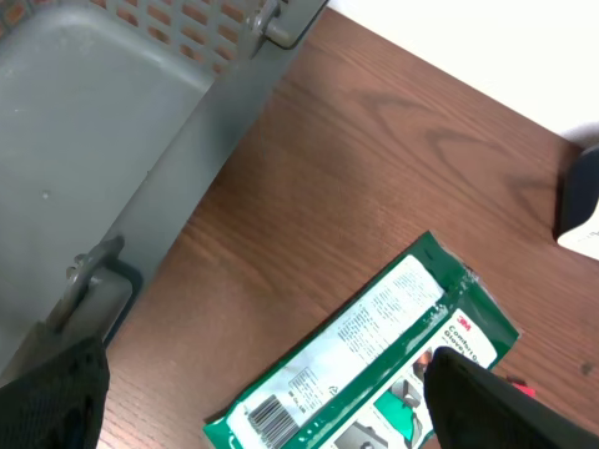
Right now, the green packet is 12 inches from the gripper tips.
